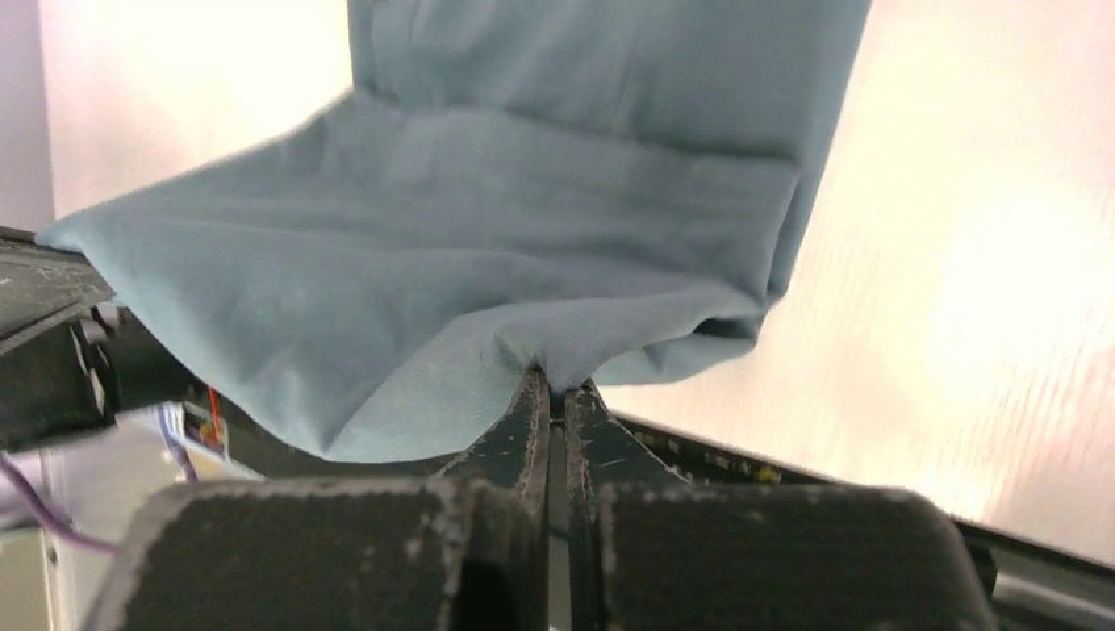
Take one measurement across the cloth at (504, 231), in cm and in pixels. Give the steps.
Real size ≈ 28.6 cm
Edges: (44, 231), (801, 231)
Apparent size = 801 − 44 = 757 px
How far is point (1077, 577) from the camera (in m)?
0.208
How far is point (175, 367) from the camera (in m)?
0.431
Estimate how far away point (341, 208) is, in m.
0.268
